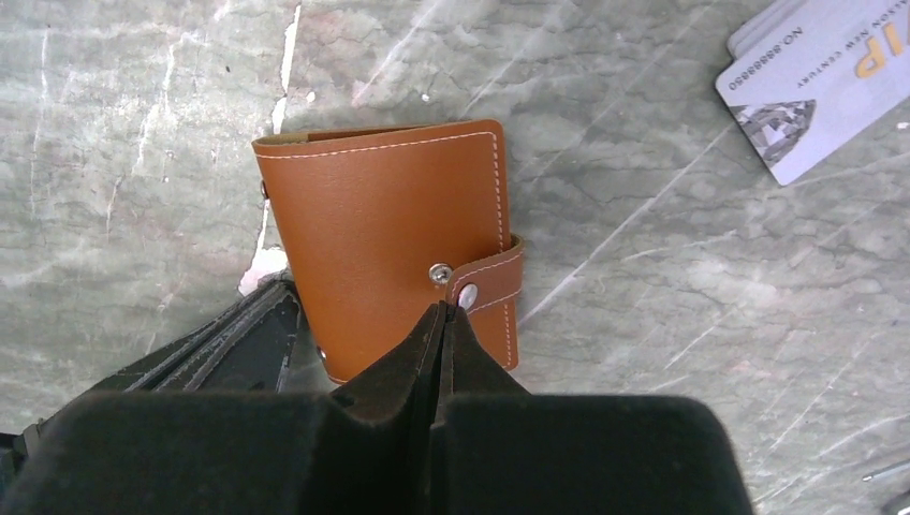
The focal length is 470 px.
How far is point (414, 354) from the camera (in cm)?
9.8
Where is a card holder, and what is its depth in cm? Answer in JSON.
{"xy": [386, 195], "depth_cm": 14.7}
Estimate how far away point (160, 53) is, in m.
0.138
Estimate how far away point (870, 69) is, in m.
0.153
